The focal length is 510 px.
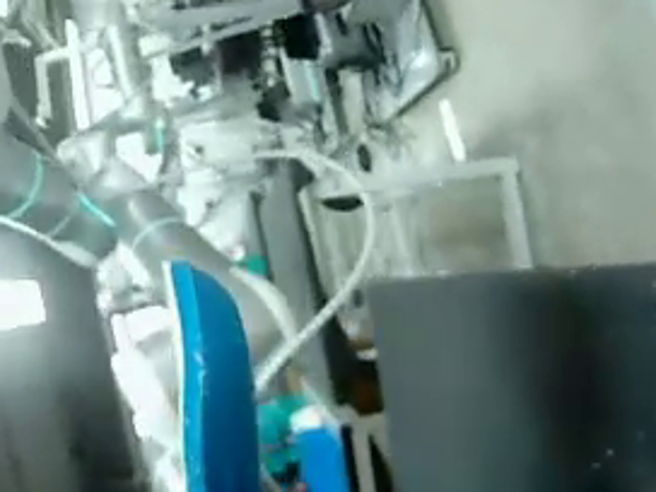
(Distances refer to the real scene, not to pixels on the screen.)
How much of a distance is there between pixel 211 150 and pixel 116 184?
14.227 ft

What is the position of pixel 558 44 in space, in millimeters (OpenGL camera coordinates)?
(623, 539, -1179)

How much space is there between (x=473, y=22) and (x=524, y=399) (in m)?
1.48

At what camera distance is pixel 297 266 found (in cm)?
155.7

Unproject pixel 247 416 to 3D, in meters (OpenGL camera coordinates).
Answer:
(-0.014, -0.030, -0.086)

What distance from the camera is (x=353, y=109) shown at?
2.95 m

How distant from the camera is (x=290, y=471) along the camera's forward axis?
1.99 m

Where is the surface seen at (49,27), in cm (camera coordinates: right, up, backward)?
(-265.7, 234.8, -430.2)

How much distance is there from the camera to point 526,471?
14.44 inches

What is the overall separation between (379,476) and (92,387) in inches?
166.69

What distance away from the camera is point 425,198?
2.25 m

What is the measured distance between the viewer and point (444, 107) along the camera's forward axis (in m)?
1.92

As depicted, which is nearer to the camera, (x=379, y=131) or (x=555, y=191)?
(x=555, y=191)

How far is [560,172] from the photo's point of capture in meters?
1.32

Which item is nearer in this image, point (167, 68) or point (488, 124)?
point (488, 124)

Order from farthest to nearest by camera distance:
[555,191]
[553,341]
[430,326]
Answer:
[555,191], [430,326], [553,341]

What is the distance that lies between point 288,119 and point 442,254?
1678 millimetres

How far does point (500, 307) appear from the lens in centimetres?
40.0

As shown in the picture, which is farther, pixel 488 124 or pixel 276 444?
pixel 276 444

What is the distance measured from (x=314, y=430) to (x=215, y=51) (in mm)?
2652

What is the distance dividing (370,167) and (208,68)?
4.599 feet

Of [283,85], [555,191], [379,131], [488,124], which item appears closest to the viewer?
[555,191]

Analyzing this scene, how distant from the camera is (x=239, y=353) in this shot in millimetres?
90
